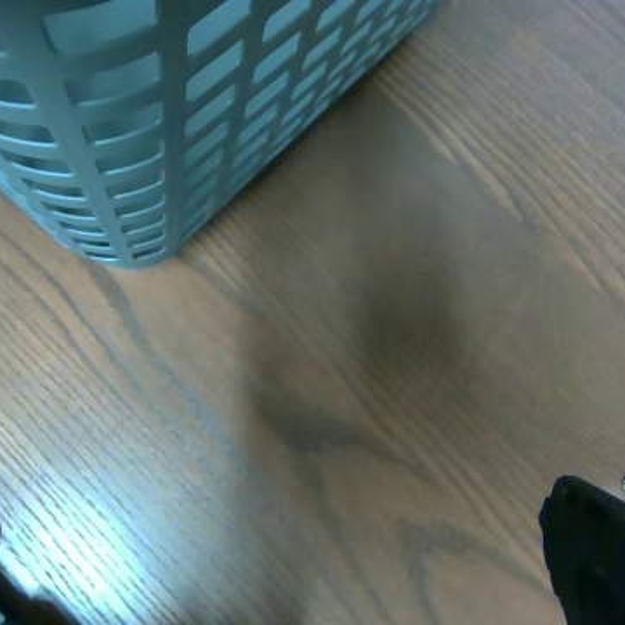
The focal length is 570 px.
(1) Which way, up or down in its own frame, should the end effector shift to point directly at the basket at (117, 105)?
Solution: up
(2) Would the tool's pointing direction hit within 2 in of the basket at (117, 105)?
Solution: nope
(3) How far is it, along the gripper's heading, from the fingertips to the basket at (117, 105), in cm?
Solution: 10.7
